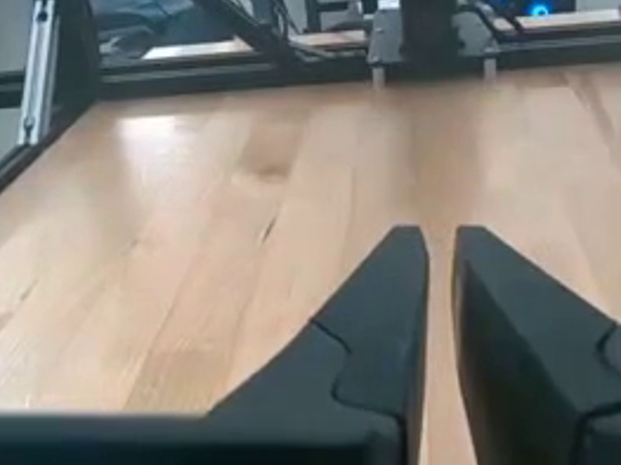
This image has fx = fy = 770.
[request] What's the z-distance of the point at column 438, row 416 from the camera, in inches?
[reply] Looks like 13.3 inches.
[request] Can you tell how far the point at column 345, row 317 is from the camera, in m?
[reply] Around 0.079 metres.
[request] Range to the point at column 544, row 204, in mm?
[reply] I'd estimate 487 millimetres.
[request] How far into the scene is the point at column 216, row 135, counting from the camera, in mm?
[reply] Around 667 millimetres.
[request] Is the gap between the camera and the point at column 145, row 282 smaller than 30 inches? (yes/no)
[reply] Yes.
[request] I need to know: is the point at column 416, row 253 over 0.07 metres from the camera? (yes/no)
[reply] Yes.
